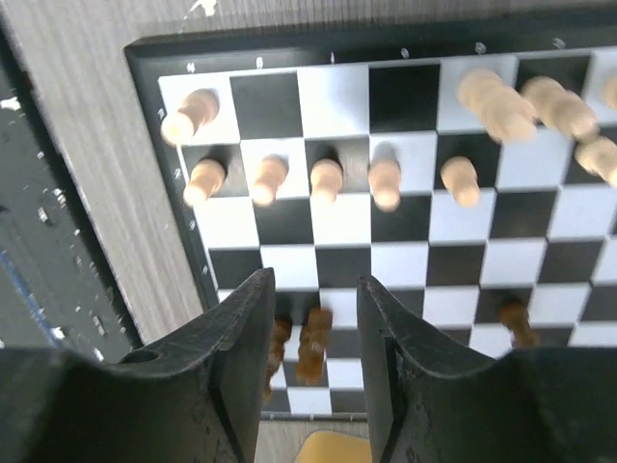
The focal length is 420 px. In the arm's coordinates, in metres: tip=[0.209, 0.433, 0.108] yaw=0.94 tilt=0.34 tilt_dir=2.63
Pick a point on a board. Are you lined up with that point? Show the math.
Board: pixel (421, 260)
Where the gripper would land: (320, 206)
Offset right in the picture ~ 0.057 m
Offset up in the picture ~ -0.044 m
Picture right, in the arm's axes = (cos(yaw), sin(yaw)) = (cos(0.94), sin(0.94)) = (0.590, 0.808)
Picture up, in the arm's axes = (-sin(yaw), cos(yaw)) = (-0.808, 0.590)
Move = offset right * picture right + offset up * picture up = 0.057 * (0.590, 0.808) + (-0.044) * (-0.808, 0.590) = (0.069, 0.020) m
Goal = tip + move = (0.209, 0.433) + (0.069, 0.020) = (0.278, 0.453) m
Length of the move = sqrt(0.069**2 + 0.020**2) = 0.072 m
Lined up (within 0.02 m)? 0.072 >= 0.02, so no
